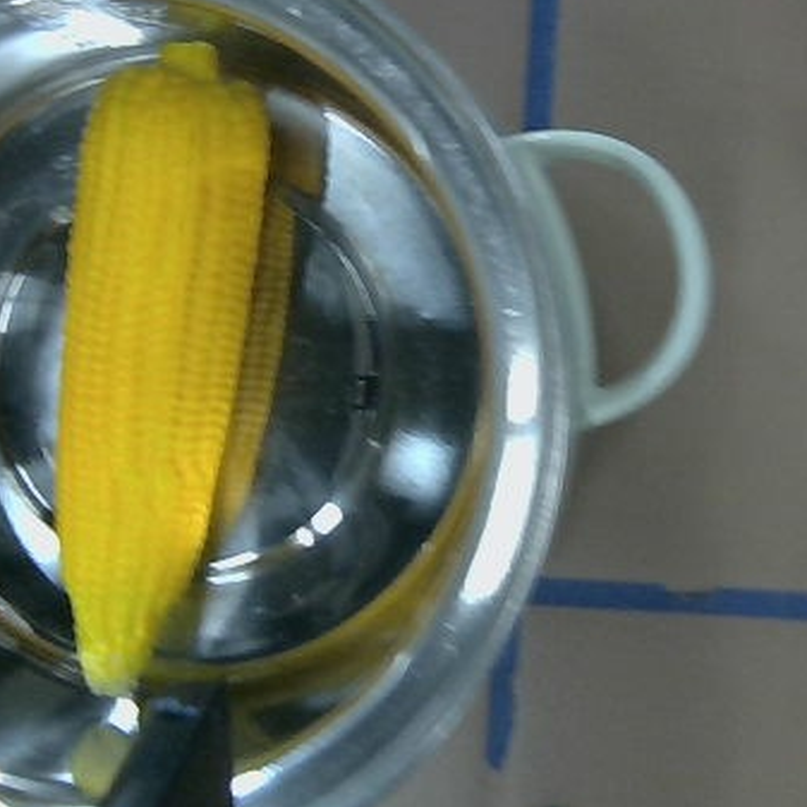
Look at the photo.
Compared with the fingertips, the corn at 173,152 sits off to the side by 3.7 in left.
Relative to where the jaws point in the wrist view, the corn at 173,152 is 3.2 in up.
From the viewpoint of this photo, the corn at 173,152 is 11.7 in away.
